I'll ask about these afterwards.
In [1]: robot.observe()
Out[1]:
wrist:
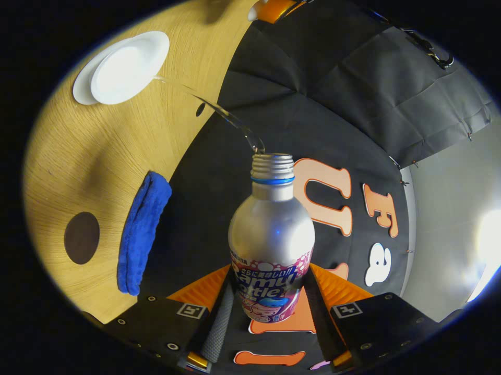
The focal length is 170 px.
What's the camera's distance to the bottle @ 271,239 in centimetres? Somewhere near 9.0cm.
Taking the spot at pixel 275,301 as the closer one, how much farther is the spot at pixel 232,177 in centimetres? Looks like 45.0cm.
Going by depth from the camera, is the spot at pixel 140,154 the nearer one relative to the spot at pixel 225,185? yes
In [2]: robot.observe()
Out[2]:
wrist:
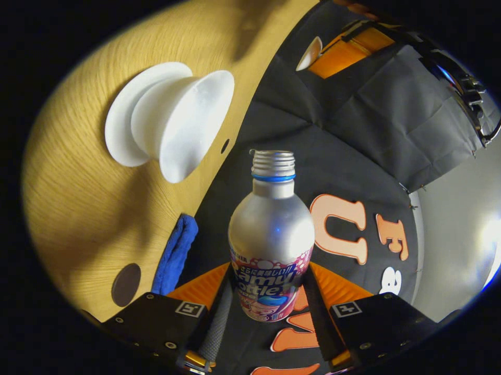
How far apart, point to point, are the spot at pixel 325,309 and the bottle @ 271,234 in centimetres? 6.1cm or so.
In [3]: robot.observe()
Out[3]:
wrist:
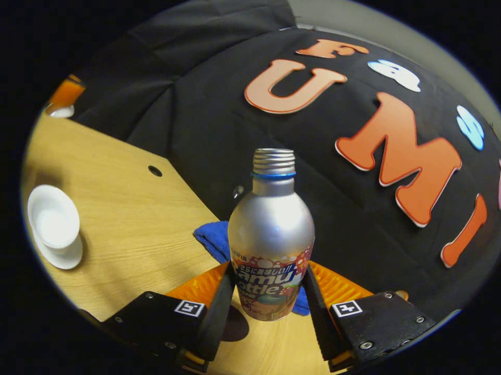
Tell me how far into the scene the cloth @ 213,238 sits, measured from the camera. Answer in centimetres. I'd estimate 31.1cm.
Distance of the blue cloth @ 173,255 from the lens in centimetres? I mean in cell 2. Its depth is about 32.0cm.
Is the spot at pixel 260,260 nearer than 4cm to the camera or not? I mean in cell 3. no
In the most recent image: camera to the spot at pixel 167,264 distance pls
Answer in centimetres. The spot at pixel 167,264 sits about 20.6cm away.
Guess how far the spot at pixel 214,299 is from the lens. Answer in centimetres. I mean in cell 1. I'd say 8.1cm.
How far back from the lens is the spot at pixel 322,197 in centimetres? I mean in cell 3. Somewhere near 39.6cm.
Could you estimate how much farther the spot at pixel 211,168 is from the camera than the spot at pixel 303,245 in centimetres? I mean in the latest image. 43.8cm.
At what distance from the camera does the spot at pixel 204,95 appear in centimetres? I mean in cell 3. About 49.4cm from the camera.
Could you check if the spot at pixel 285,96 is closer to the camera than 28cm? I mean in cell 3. no
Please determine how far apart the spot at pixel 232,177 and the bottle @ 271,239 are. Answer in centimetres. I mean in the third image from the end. I'd say 47.3cm.
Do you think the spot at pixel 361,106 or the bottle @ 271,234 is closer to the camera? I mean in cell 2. The bottle @ 271,234 is closer to the camera.
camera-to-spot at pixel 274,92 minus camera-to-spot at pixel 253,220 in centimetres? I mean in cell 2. About 59.1cm.
